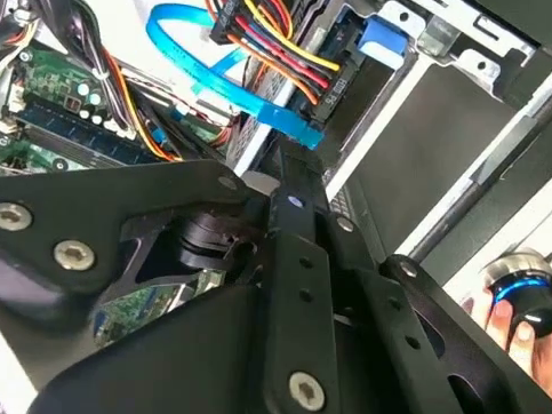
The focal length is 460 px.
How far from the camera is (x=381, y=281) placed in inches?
3.98

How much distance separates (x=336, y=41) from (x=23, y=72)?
0.24m

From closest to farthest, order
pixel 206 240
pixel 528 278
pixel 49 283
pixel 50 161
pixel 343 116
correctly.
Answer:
pixel 49 283, pixel 206 240, pixel 343 116, pixel 50 161, pixel 528 278

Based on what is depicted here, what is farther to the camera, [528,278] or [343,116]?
[528,278]

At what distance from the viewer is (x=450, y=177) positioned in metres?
0.23

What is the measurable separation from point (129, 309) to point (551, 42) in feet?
1.32

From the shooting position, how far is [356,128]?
0.622 feet

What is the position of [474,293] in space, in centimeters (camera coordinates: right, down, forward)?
(18.9, 8.2, 43.8)

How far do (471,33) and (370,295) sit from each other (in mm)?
108

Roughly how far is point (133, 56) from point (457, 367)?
0.30 meters

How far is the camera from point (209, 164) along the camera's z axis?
0.12 metres

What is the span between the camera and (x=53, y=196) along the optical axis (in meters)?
0.08

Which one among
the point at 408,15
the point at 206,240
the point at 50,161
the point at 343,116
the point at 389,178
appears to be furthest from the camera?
the point at 50,161

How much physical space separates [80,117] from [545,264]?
0.42 metres

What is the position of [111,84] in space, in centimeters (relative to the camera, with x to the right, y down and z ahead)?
(-9.6, -7.2, 25.9)

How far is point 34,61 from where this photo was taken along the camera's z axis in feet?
1.00

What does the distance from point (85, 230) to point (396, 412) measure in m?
0.06

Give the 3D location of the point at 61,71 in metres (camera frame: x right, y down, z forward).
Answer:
(-0.151, -0.095, 0.309)

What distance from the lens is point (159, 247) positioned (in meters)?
0.11

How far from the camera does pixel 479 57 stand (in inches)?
6.61

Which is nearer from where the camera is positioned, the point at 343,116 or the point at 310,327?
the point at 310,327

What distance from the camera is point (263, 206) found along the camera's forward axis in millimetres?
123

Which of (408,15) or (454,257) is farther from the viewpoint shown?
(454,257)
